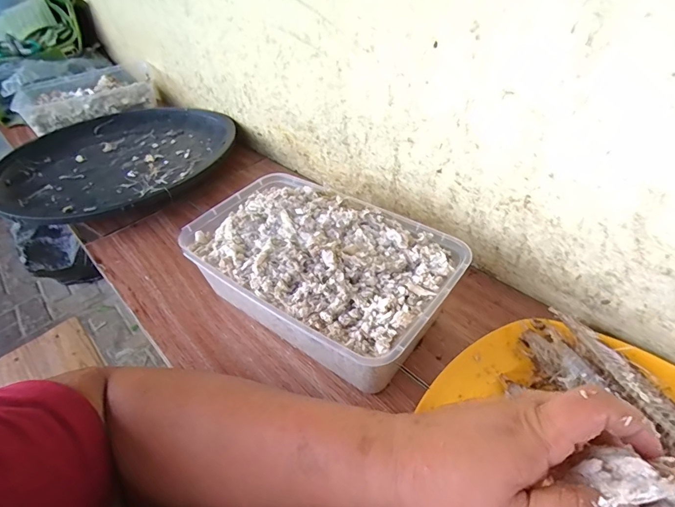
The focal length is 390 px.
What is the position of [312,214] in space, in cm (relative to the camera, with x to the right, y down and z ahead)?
(-2.5, -3.7, 38.1)

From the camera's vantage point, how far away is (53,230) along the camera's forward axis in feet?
4.752

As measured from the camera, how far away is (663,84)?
0.830 feet

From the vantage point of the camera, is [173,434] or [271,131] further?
[271,131]

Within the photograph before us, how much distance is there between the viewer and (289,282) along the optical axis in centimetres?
33.7

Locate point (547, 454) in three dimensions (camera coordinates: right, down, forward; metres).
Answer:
(0.105, 0.101, 0.195)

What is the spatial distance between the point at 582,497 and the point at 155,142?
748 millimetres

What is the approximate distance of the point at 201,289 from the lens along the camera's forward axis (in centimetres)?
44.2

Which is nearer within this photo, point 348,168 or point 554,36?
point 554,36

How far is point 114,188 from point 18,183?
16.5 cm

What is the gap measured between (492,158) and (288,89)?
304 mm

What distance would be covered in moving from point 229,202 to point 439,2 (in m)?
0.273

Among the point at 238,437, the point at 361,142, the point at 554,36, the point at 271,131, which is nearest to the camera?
the point at 238,437

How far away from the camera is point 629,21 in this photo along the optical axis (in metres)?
0.250

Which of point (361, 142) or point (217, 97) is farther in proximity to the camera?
point (217, 97)

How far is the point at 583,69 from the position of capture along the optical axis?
279 millimetres

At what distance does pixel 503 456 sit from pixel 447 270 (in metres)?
0.170

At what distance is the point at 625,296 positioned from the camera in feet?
1.111

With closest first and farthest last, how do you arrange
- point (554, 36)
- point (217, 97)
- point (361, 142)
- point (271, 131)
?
point (554, 36), point (361, 142), point (271, 131), point (217, 97)

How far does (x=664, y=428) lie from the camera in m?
0.267

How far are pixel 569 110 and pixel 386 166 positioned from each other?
0.688ft

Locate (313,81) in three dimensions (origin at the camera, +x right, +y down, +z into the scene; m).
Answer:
(-0.030, -0.212, 0.492)

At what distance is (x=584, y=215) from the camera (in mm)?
329
